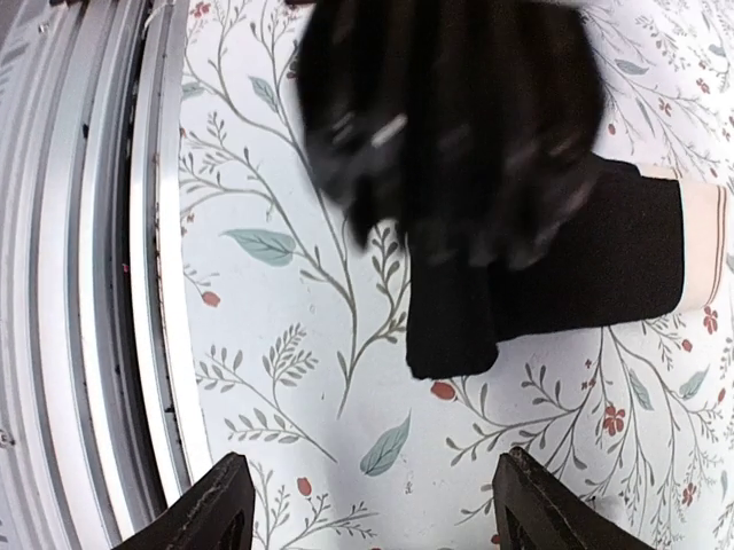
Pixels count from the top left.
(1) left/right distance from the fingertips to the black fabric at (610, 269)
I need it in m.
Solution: To line the gripper up with the black fabric at (610, 269), it needs to move 0.103 metres right.
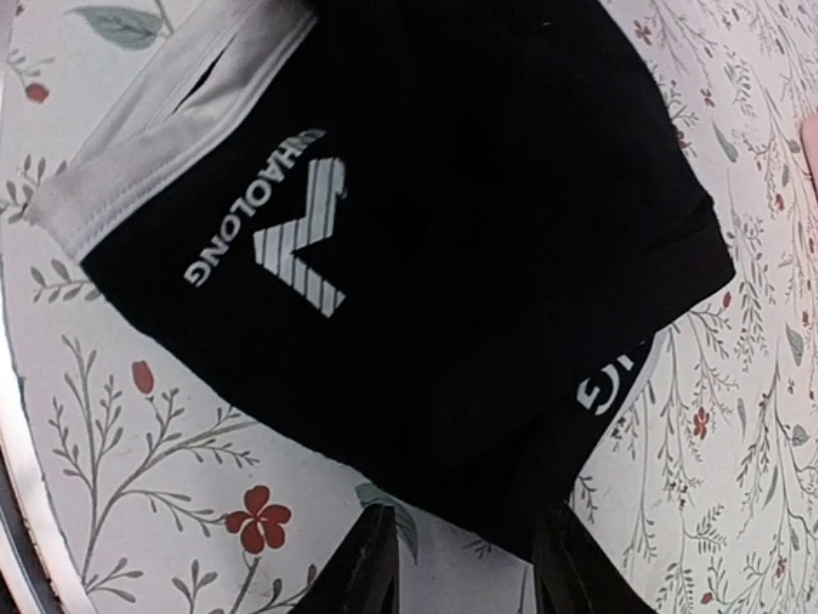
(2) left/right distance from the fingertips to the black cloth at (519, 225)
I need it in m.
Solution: To line the gripper up with the black cloth at (519, 225), it needs to move 0.017 metres right.
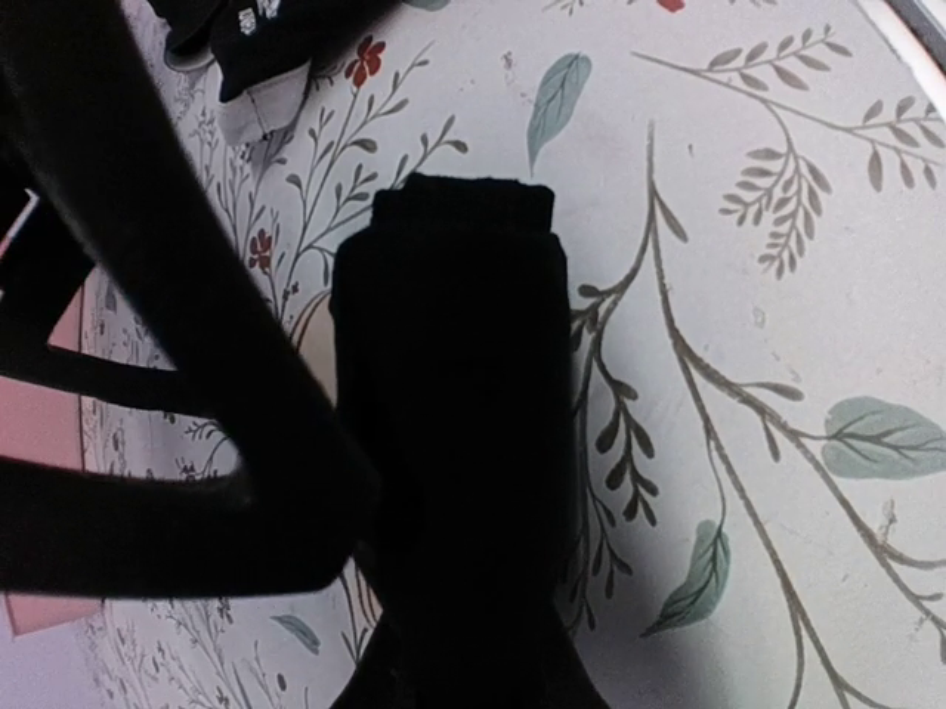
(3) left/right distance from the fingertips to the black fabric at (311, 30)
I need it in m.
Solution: To line the gripper up with the black fabric at (311, 30), it needs to move 0.050 metres left.
